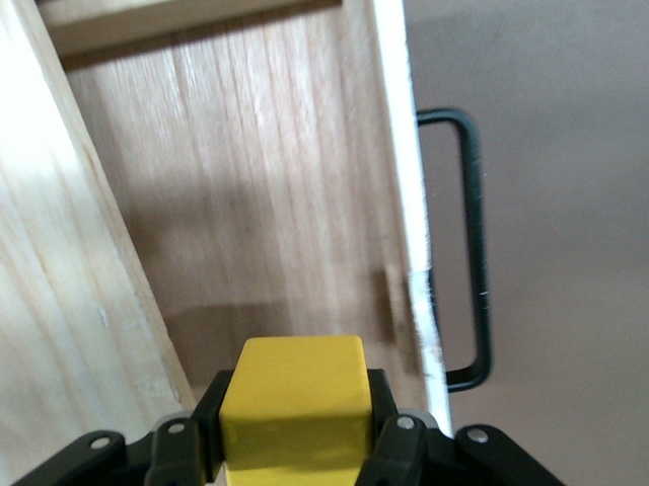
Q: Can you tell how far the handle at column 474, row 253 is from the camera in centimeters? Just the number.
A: 22
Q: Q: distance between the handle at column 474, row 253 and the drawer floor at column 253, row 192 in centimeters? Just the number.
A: 13
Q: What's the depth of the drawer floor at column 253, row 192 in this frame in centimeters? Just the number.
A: 22
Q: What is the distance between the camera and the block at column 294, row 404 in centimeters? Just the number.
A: 13
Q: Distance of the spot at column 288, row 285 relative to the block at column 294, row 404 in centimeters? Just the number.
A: 11
